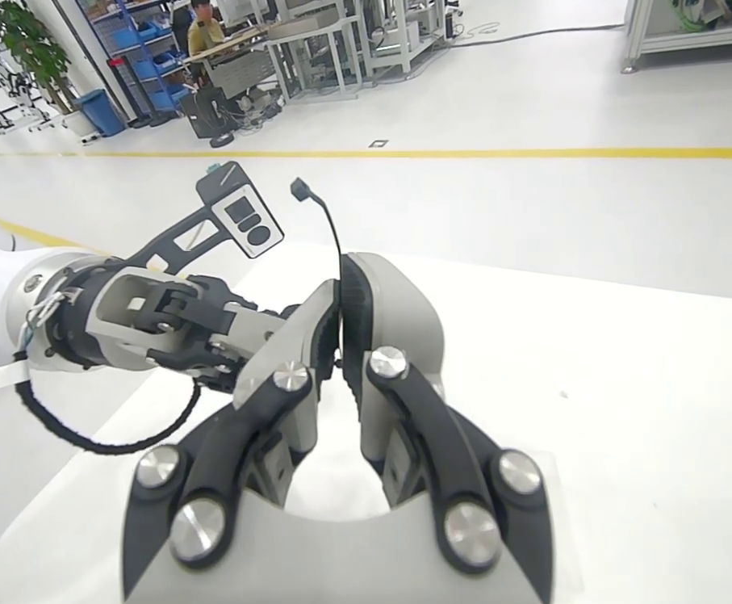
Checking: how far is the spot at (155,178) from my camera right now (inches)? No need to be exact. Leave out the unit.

119

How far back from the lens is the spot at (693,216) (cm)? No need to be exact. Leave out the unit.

146

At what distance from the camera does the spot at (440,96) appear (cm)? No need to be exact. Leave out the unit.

295

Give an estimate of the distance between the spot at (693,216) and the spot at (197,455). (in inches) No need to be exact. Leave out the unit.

76

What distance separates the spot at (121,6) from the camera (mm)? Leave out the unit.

3480

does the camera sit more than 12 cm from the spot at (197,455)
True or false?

false

